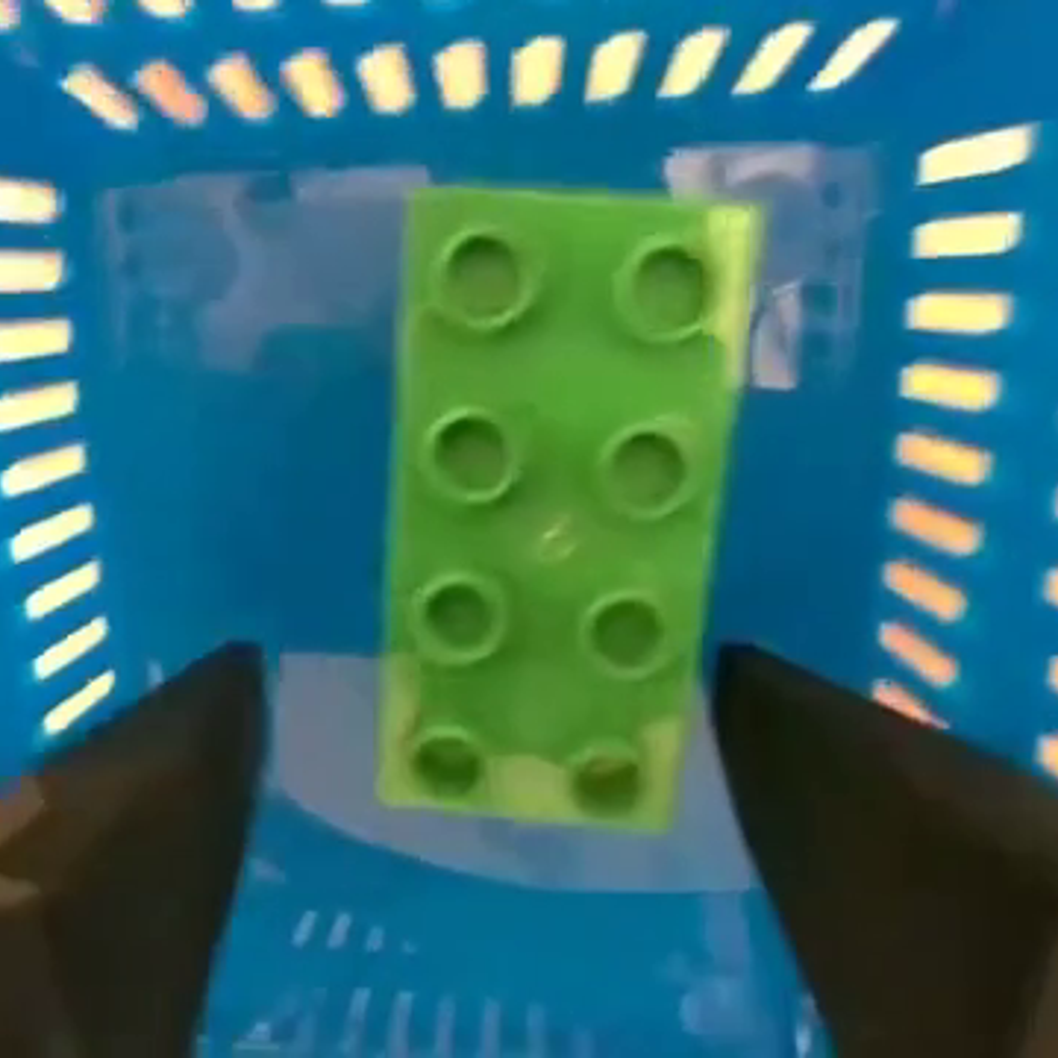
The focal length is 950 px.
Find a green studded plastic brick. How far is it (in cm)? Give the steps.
Position in the image: (559, 489)
Opposite edges: (545, 822), (584, 191)
Size in pixels = sqrt((584 - 545)**2 + (822 - 191)**2) = 632 px
Real size ~ 6.2 cm
Depth = focal length * real size / size in pixels = 950 * 6.2 / 632 = 9.3 cm
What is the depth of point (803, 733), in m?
0.088
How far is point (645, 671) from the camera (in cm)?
9.4
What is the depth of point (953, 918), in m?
0.068
